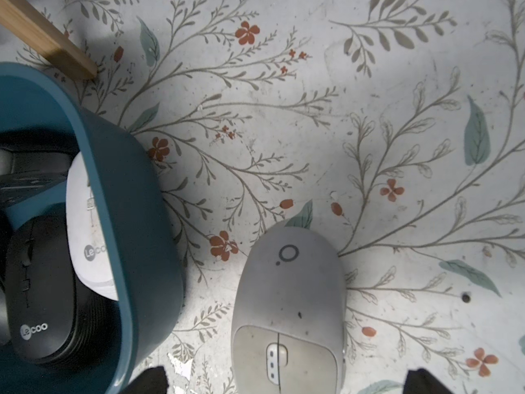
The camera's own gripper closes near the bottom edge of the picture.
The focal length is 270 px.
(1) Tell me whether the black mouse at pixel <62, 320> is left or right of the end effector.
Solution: Left.
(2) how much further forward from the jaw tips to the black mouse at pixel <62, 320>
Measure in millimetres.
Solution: 62 mm.
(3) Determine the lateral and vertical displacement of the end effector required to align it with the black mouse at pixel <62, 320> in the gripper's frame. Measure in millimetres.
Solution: Left 140 mm, down 34 mm.
